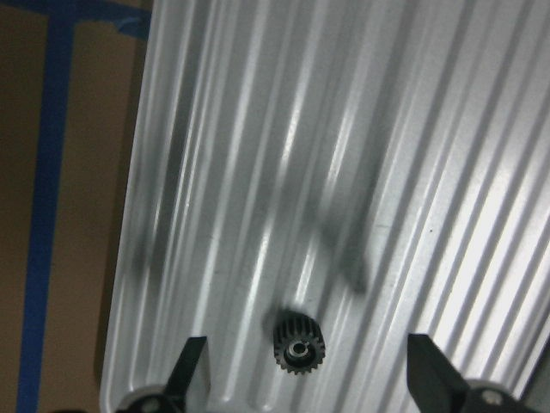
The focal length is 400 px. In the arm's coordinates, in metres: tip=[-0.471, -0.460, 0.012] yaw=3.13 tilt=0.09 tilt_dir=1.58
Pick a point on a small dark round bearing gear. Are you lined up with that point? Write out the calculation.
Small dark round bearing gear: at (298, 343)
Where the gripper would land: (305, 345)
Error right in the image ≈ -0.003 m
Error up in the image ≈ -0.002 m
Image right, in the arm's axes = (cos(yaw), sin(yaw)) = (cos(3.13), sin(3.13)) = (-1.000, 0.012)
Image up, in the arm's axes = (-sin(yaw), cos(yaw)) = (-0.012, -1.000)
Move = error right * image right + error up * image up = -0.003 * (-1.000, 0.012) + (-0.002) * (-0.012, -1.000) = (0.003, 0.002) m
Target = tip + move = (-0.471, -0.460) + (0.003, 0.002) = (-0.468, -0.458) m
Distance to move = sqrt(0.003^2 + 0.002^2) = 0.004 m
Lined up (within 0.02 m)? 0.004 < 0.02, so yes
